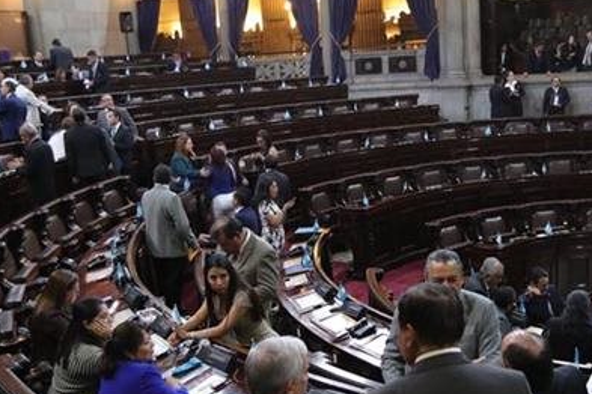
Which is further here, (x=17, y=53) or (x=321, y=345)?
(x=17, y=53)

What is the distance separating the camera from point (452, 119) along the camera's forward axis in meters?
14.2

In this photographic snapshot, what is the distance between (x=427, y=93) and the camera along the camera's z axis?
47.7 feet

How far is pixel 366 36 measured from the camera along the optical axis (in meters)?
17.8

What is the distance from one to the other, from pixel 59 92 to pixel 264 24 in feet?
26.4

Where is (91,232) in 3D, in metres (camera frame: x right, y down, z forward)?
(-2.12, 0.37, 7.10)

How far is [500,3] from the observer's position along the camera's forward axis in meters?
16.0

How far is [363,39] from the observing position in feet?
58.6

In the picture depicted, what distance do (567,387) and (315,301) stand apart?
2.40 meters

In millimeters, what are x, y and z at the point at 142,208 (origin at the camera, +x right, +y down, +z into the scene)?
(-1377, 105, 6144)

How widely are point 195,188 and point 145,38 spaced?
39.4ft

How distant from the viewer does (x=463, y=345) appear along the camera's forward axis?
10.5 ft

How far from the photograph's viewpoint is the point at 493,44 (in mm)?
15186

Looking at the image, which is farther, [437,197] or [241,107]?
[241,107]

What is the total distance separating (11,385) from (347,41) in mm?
14196

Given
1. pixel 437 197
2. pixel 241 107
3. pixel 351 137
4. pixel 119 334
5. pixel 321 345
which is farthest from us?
pixel 241 107

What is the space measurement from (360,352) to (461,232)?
15.0ft

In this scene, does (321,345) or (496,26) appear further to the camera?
(496,26)

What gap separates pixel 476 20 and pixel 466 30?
0.99ft

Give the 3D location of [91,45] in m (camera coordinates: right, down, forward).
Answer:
(-5.22, -3.88, 17.65)

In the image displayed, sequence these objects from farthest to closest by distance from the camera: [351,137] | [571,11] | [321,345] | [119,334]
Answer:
[571,11], [351,137], [321,345], [119,334]

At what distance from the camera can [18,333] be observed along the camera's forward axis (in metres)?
4.11

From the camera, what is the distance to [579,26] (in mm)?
16257
